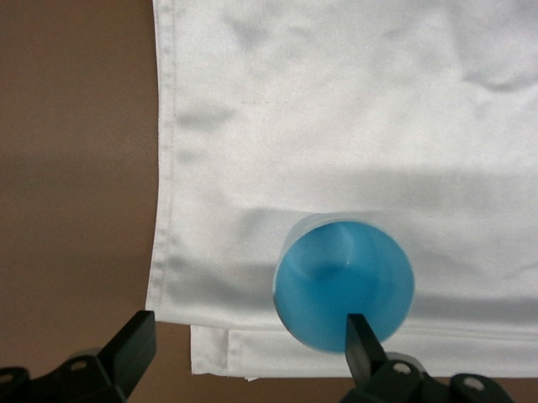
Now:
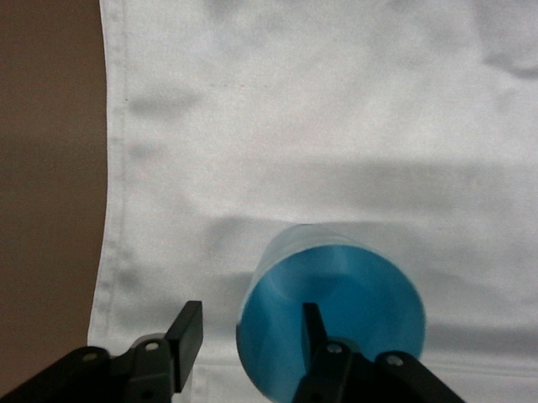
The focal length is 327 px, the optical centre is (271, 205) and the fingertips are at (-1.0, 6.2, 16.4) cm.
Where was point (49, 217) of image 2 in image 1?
[111, 212]
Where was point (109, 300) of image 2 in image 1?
[162, 277]
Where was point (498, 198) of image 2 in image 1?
[480, 190]
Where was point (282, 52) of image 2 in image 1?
[299, 75]
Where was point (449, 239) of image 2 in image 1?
[439, 225]
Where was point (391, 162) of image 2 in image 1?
[389, 162]
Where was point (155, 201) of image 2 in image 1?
[197, 196]
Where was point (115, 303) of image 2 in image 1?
[166, 279]
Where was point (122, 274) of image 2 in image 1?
[171, 256]
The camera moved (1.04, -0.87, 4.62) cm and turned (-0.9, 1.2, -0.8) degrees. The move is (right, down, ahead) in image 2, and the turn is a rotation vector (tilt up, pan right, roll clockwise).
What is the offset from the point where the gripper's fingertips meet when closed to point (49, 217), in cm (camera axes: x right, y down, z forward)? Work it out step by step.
Same point in image 1: (111, 212)
Lens distortion: small
Without the rotation = (111, 212) rotated by (0.9, -1.2, 0.8) degrees = (102, 205)
Shift in x = 102 − 49 = 53 px
Pixels from centre = 102 − 271 = -169 px
Depth = (focal length × move right − pixels from centre × move ahead) ÷ shift = (327 × 1.04 − (-169) × 4.62) ÷ 53 = (340.08 − (-780.78)) ÷ 53 = 1120.86 ÷ 53 = 21.1 cm
Right of the camera ≈ -14.5 cm
Down from the camera ≈ 0.8 cm
Offset = (right, down, depth) − fingertips = (-14.5, 0.8, 21.1) − (-1.0, 6.2, 16.4) = (-13.5, -5.4, 4.7) cm
If I closed now, would that point be between the fingertips? no
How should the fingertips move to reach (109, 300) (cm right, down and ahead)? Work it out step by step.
Same point in image 1: (162, 277)
Lens distortion: small
Without the rotation = (162, 277) rotated by (0.9, -1.2, 0.8) degrees = (154, 271)
Shift in x = 154 − 109 = 45 px
Pixels from centre = 154 − 271 = -117 px
Depth = (focal length × move right − pixels from centre × move ahead) ÷ shift = (327 × 1.04 − (-117) × 4.62) ÷ 45 = (340.08 − (-540.54)) ÷ 45 = 880.62 ÷ 45 = 19.6 cm
Right of the camera = (x − centre x) × depth ÷ focal length = (109 − 271) × 19.6 ÷ 327 = -9.7 cm
Down from the camera = (y − centre y) × depth ÷ focal length = (300 − 205) × 19.6 ÷ 327 = 5.7 cm
Offset = (right, down, depth) − fingertips = (-9.7, 5.7, 19.6) − (-1.0, 6.2, 16.4) = (-8.7, -0.5, 3.2) cm
If I closed now, would that point be between the fingertips? no
